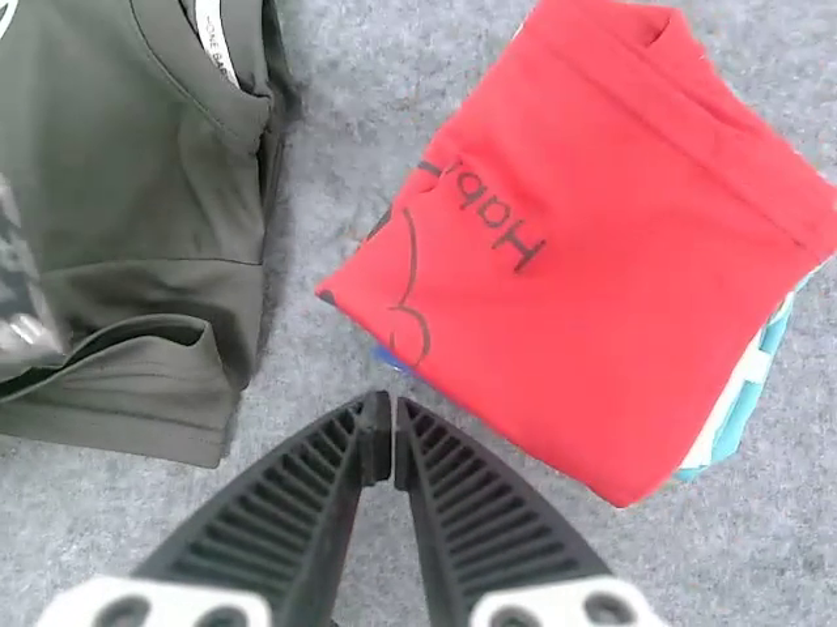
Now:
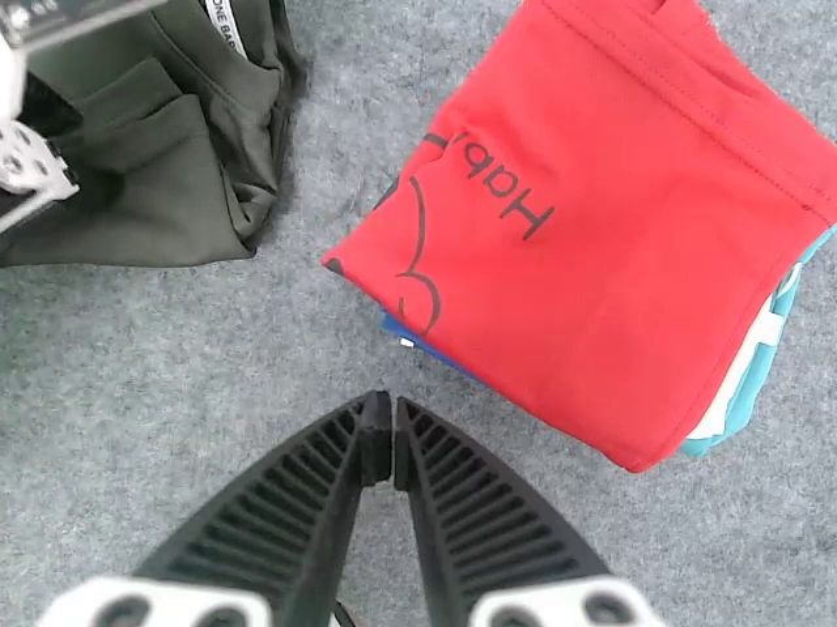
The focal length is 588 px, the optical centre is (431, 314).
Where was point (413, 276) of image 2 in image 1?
[404, 310]
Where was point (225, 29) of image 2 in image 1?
[217, 56]
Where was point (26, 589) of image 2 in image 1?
[28, 604]
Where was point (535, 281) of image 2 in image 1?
[525, 315]
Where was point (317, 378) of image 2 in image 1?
[311, 400]
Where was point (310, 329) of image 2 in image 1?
[305, 353]
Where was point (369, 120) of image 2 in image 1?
[364, 144]
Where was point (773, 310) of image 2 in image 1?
[762, 345]
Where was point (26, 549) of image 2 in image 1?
[27, 566]
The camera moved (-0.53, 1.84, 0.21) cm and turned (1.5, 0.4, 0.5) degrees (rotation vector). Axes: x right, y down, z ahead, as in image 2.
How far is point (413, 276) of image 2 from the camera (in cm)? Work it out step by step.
Match in image 1: (404, 310)
Lens distortion: small
With the camera's turn undone = (404, 310) rotated by (-1.5, -0.4, -0.5) degrees = (400, 326)
Disparity in y = 326 − 276 = 50 px
Pixels from centre = 326 − 314 = 12 px
Depth = (focal length × move down − pixels from centre × move ahead) / disparity = (588 × 1.84 − 12 × 0.21) / 50 = (1081.92 − 2.52) / 50 = 1079.4 / 50 = 21.6 cm
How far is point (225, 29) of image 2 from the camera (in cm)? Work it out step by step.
Match in image 1: (217, 56)
Lens distortion: small
With the camera's turn undone = (217, 56) rotated by (-1.5, -0.4, -0.5) degrees = (213, 75)
Disparity in y = 75 − 29 = 46 px
Pixels from centre = 75 − 314 = -239 px
Depth = (focal length × move down − pixels from centre × move ahead) / disparity = (588 × 1.84 − (-239) × 0.21) / 46 = (1081.92 − (-50.19)) / 46 = 1132.11 / 46 = 24.6 cm
